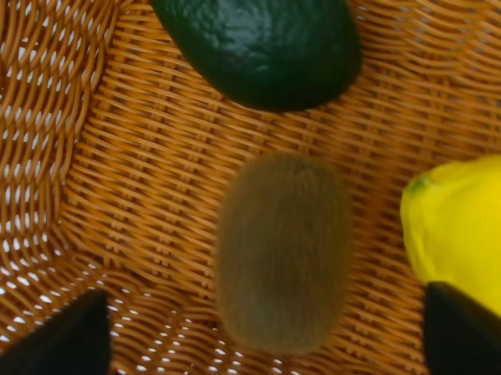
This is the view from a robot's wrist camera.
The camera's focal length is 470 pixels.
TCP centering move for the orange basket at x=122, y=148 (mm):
left: 67 and up: 4
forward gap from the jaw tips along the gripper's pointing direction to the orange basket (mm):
127
